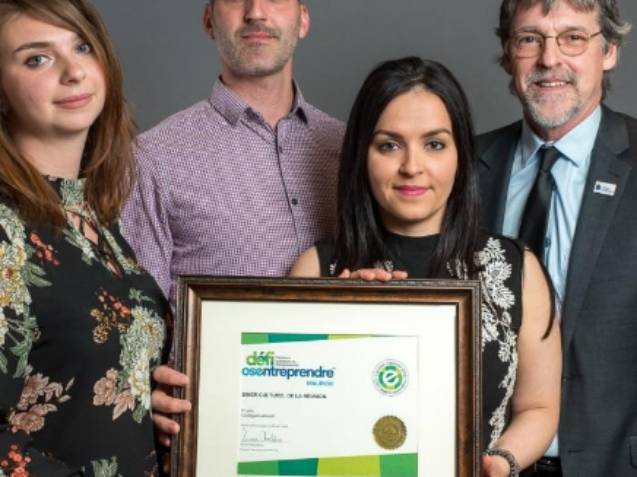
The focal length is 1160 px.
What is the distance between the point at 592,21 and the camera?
348 centimetres

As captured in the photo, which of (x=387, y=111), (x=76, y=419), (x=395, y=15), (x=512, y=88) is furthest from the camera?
(x=395, y=15)

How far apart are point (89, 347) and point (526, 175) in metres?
1.64

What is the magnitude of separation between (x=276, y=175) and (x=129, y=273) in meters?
1.17

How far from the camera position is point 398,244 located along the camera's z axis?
9.64ft

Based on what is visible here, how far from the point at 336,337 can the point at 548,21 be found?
1.44 meters

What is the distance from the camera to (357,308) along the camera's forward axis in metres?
2.52

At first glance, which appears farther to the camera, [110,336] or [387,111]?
[387,111]

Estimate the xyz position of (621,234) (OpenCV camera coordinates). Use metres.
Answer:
(0.85, -0.01, 3.24)

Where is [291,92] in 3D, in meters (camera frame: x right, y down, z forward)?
(-0.09, -0.49, 3.87)

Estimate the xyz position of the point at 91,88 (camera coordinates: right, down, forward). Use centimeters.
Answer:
(-50, -33, 254)

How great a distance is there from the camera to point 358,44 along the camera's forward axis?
4912mm

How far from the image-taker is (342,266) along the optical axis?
295 centimetres

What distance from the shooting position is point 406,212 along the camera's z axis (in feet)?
9.39

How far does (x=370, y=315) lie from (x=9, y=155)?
0.84m

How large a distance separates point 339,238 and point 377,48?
6.86 ft

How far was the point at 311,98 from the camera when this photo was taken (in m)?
4.91

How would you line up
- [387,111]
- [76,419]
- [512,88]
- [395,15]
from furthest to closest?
1. [395,15]
2. [512,88]
3. [387,111]
4. [76,419]

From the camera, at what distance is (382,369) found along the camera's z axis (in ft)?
8.25

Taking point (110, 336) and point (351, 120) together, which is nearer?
point (110, 336)

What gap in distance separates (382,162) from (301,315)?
55 centimetres

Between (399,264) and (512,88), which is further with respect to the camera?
(512,88)

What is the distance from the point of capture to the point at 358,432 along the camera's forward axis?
2488mm
